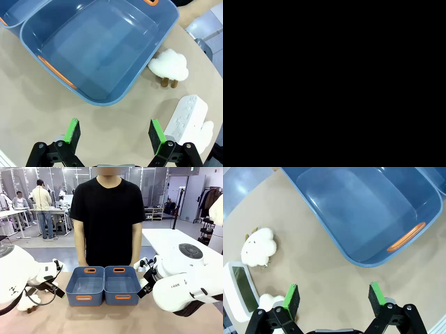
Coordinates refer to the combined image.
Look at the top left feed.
**Question:** If I'm looking through this camera, how far away is the brown-footed cloud toy at pixel column 169, row 66? Round it.
**Answer:** Close to 25 centimetres.

**Question:** What's the distance between the brown-footed cloud toy at pixel column 169, row 66 and the soft white toy at pixel column 206, row 130? Round it.
**Answer:** Just about 20 centimetres.

**Question:** Depth reading at the soft white toy at pixel column 206, row 130? Round it.
**Answer:** Maybe 25 centimetres.

**Question:** Tell me how far into the scene point column 29, row 37 sits, measured from the camera. Round it.
**Answer:** About 18 centimetres from the camera.

**Question:** How far back from the lens is the back-up clock at pixel column 185, row 118? Round it.
**Answer:** Estimated at 22 centimetres.

